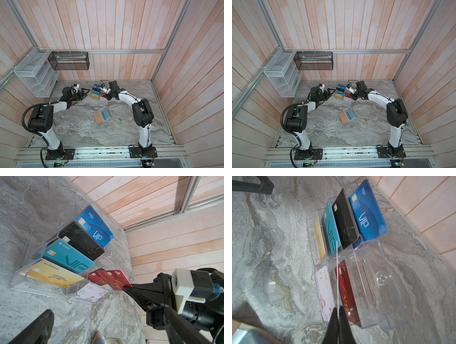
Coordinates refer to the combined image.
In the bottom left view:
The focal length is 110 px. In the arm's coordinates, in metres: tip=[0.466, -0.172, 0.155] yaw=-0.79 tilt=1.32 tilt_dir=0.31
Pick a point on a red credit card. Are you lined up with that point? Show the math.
Red credit card: pixel (113, 282)
Spot straight below the gripper: (15, 321)
Gap right in the picture ≈ 0.128 m
Gap up in the picture ≈ 0.071 m
Picture right, in the arm's axes = (cos(yaw), sin(yaw)) = (cos(-0.79), sin(-0.79)) = (0.704, -0.710)
Picture up, in the arm's axes = (-sin(yaw), cos(yaw)) = (0.710, 0.704)
Move = gap right * picture right + gap up * picture up = 0.128 * (0.704, -0.710) + 0.071 * (0.710, 0.704) = (0.141, -0.041) m
Goal = tip + move = (0.466, -0.172) + (0.141, -0.041) = (0.607, -0.213) m
Distance to move = sqrt(0.141^2 + (-0.041)^2) = 0.147 m
Lined up (within 0.02 m)? 0.147 >= 0.02, so no
